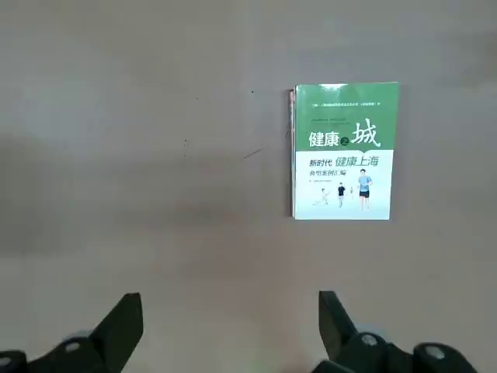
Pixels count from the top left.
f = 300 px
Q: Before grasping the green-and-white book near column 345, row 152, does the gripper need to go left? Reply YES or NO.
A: NO
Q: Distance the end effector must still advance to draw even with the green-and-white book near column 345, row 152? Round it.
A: approximately 15in
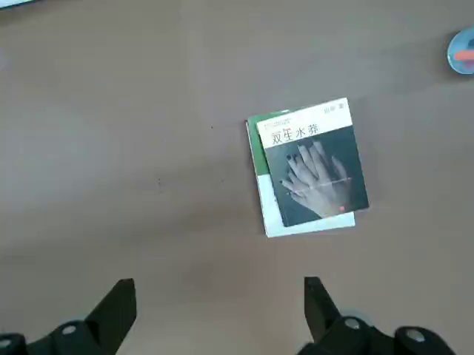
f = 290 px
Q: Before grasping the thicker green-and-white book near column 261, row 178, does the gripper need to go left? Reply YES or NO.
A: NO
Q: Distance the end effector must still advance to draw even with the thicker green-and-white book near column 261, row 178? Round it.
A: approximately 16in
